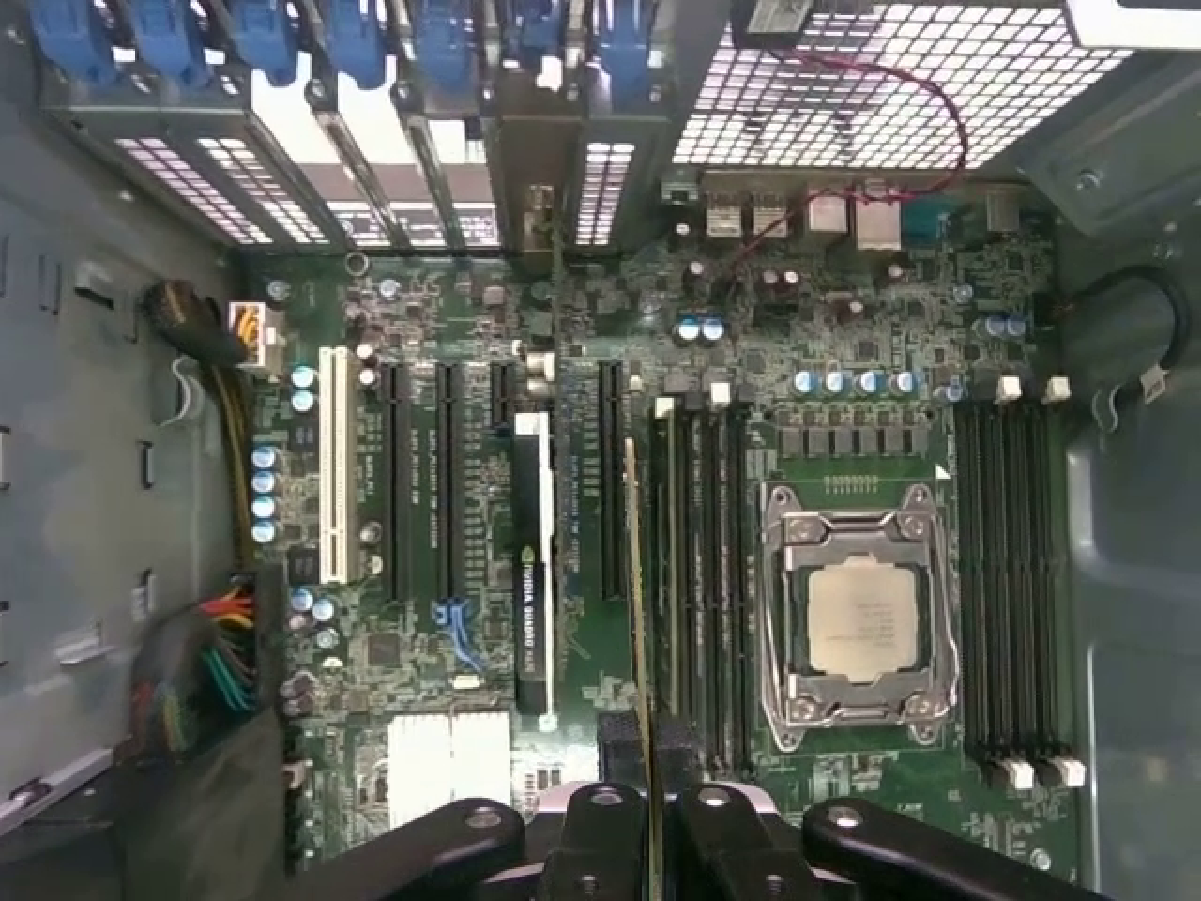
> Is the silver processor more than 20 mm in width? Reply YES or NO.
YES.
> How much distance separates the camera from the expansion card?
The camera is 216 mm from the expansion card.
